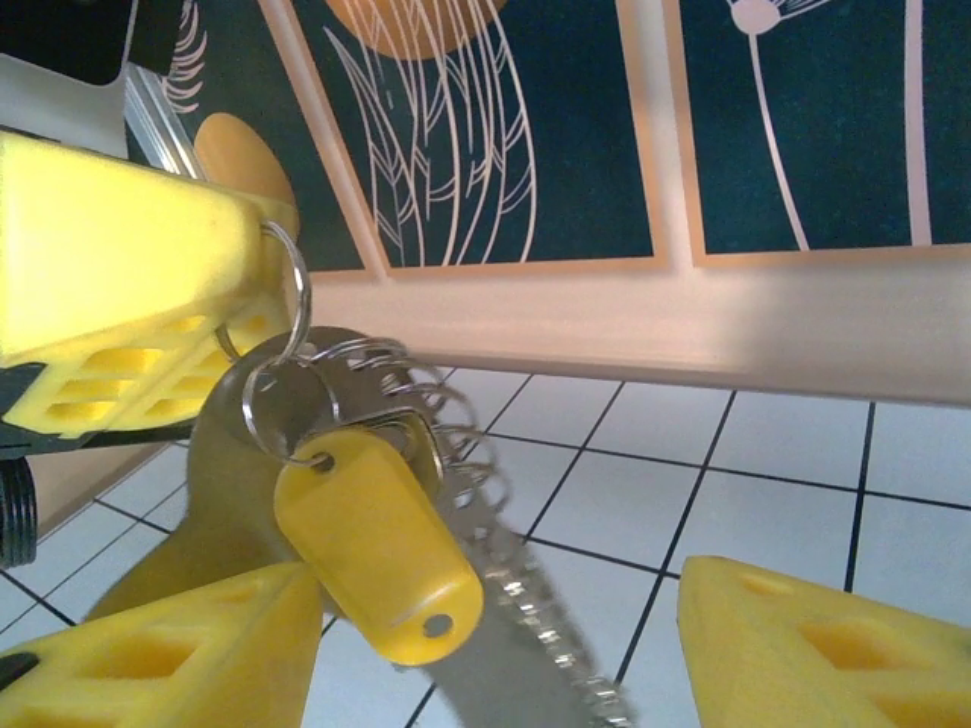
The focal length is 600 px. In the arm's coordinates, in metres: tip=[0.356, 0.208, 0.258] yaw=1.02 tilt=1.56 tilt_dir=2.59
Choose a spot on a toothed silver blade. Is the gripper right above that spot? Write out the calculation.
Toothed silver blade: at (516, 645)
Spot straight below the gripper: (498, 591)
Offset right in the image ≈ -0.003 m
Offset up in the image ≈ 0.009 m (as if seen from straight overhead; perspective puts the point's pixel below the landing spot)
Image right, in the arm's axes = (cos(yaw), sin(yaw)) = (cos(1.02), sin(1.02)) = (0.523, 0.852)
Image up, in the arm's axes = (-sin(yaw), cos(yaw)) = (-0.852, 0.523)
Move = offset right · image right + offset up · image up = -0.003 · (0.523, 0.852) + 0.009 · (-0.852, 0.523) = (-0.009, 0.002) m
New position = tip + move = (0.356, 0.208) + (-0.009, 0.002) = (0.347, 0.210) m
Distance to move = √((-0.009)² + 0.002²) = 0.009 m
Lined up (within 0.02 m)? 0.009 < 0.02, so yes
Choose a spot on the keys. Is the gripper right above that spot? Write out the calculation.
Keys: at (381, 554)
Spot straight below the gripper: (498, 591)
Offset right in the image ≈ -0.016 m
Offset up in the image ≈ 0.003 m
Image right, in the arm's axes = (cos(yaw), sin(yaw)) = (cos(1.02), sin(1.02)) = (0.523, 0.852)
Image up, in the arm's axes = (-sin(yaw), cos(yaw)) = (-0.852, 0.523)
Move = offset right · image right + offset up · image up = -0.016 · (0.523, 0.852) + 0.003 · (-0.852, 0.523) = (-0.011, -0.012) m
New position = tip + move = (0.356, 0.208) + (-0.011, -0.012) = (0.345, 0.196) m
Distance to move = √((-0.011)² + (-0.012)²) = 0.016 m
Lined up (within 0.02 m)? 0.016 < 0.02, so yes
